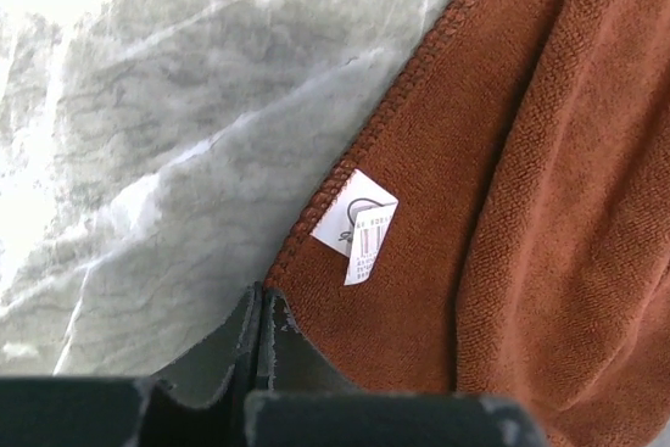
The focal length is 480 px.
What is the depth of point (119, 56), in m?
0.118
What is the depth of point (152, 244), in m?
0.137
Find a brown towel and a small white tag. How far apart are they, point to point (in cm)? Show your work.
Brown towel: pixel (520, 140), depth ~ 14.9 cm
Small white tag: pixel (372, 225), depth ~ 15.2 cm
Gap in the image plane ~ 5.4 cm
Depth gap = 15.2 - 14.9 = 0.3 cm
Total distance = sqrt(gap in the image plane**2 + depth gap**2) = sqrt(5.4**2 + 0.3**2) = 5.4 cm
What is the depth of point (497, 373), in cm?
17.1
